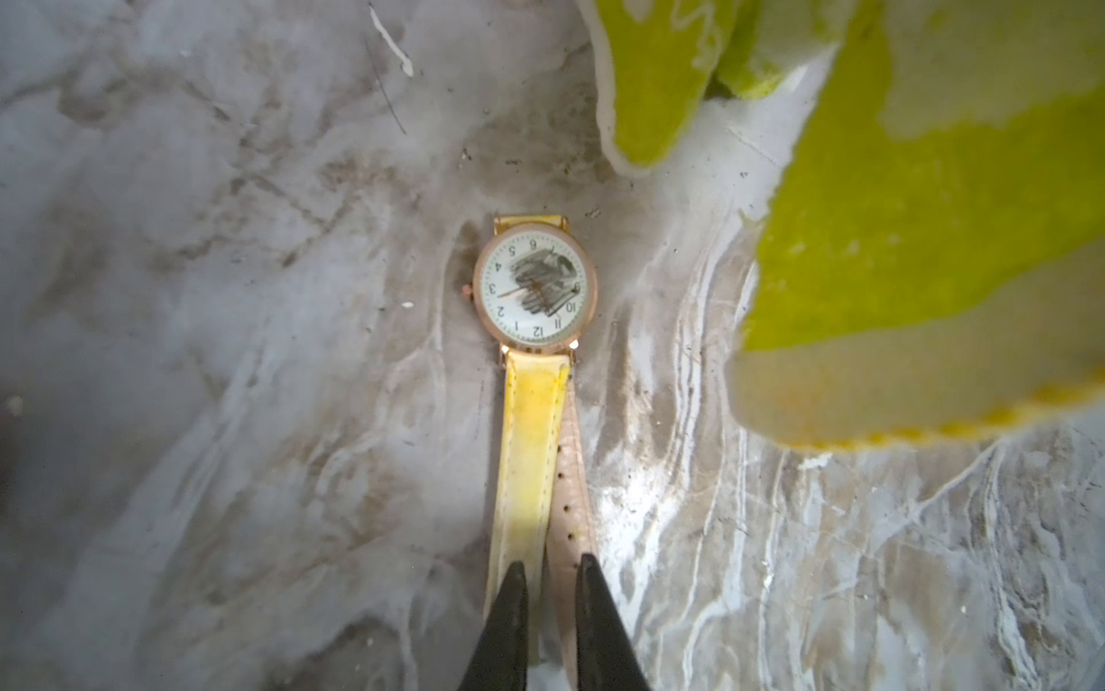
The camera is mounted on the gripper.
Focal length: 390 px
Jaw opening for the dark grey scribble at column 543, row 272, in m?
Approximately 0.014 meters.

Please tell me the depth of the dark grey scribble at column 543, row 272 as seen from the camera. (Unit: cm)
Its depth is about 9.7 centimeters.

